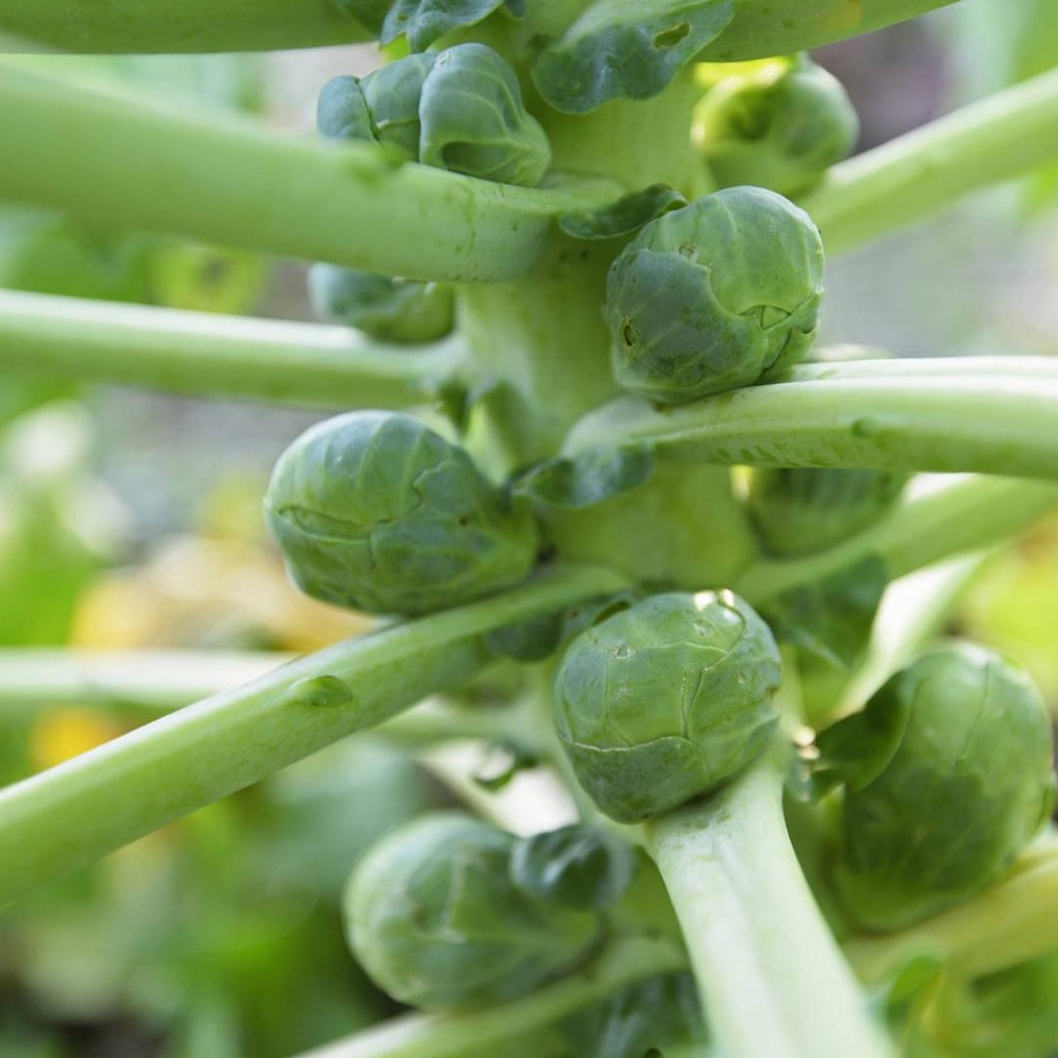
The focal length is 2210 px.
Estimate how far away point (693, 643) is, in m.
0.251
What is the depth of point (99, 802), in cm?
23.1
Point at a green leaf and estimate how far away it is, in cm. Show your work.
Location: (586, 477)
Endpoints: (512, 492), (653, 461)
Size in pixels = √((653 − 512)² + (492 − 461)²) = 144 px
Actual size ≈ 1.7 cm
Distance from the camera = focal length × actual size ÷ size in pixels = 2210 × 1.7 ÷ 144 = 26.1 cm
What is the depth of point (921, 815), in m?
0.278
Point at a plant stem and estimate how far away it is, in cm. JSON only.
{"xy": [919, 531], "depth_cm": 29.3}
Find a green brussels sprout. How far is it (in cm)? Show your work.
Location: (937, 784)
Endpoints: (862, 927), (1005, 659)
Size in pixels = √((1005 − 862)² + (927 − 659)²) = 304 px
Actual size ≈ 3.8 cm
Distance from the camera = focal length × actual size ÷ size in pixels = 2210 × 3.8 ÷ 304 = 27.6 cm
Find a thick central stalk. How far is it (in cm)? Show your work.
Location: (573, 361)
Endpoints: (573, 118), (626, 573)
Size in pixels = √((626 − 573)² + (573 − 118)²) = 458 px
Actual size ≈ 5.7 cm
Distance from the camera = focal length × actual size ÷ size in pixels = 2210 × 5.7 ÷ 458 = 27.5 cm
